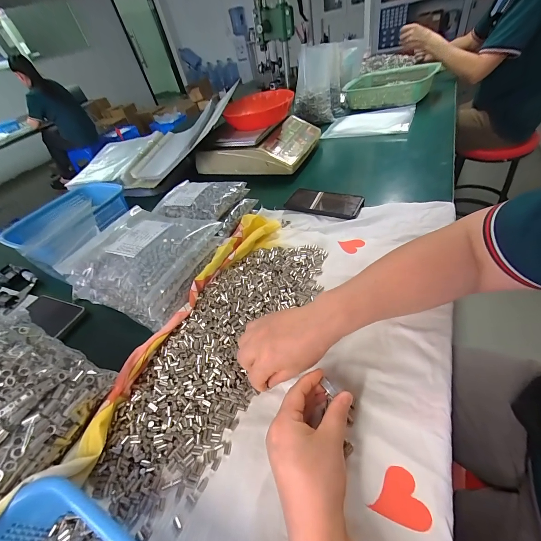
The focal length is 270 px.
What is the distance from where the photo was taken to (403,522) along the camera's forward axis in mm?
229

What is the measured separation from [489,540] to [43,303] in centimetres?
82.6

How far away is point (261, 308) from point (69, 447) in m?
0.279

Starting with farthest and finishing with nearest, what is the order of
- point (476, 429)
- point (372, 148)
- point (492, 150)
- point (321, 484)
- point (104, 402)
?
1. point (492, 150)
2. point (372, 148)
3. point (476, 429)
4. point (104, 402)
5. point (321, 484)

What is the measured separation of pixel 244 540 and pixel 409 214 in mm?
530

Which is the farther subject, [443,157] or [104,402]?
[443,157]

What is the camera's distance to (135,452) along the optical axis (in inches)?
11.84

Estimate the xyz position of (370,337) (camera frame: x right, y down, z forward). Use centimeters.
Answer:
(13.3, 8.9, 35.5)

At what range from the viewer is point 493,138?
1.095m

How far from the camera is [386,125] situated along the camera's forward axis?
0.806 m

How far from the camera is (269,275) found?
0.460m

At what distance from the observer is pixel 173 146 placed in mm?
943

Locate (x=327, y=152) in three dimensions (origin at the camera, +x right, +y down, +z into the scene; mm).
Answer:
(179, -368, 831)

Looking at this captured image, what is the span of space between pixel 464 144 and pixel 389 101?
0.428 m

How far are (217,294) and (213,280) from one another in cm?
3.6

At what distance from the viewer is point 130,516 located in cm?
27.0

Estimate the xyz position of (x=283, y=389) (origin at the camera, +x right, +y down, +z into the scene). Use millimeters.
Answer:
(16, 147, 329)

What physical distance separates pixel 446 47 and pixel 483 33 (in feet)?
0.594

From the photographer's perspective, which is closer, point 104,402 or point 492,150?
point 104,402

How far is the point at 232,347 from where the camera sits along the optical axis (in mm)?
368

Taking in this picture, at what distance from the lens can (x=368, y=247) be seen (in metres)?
0.474

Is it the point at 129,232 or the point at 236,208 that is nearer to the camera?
the point at 129,232

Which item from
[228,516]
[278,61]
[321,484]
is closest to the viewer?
[321,484]
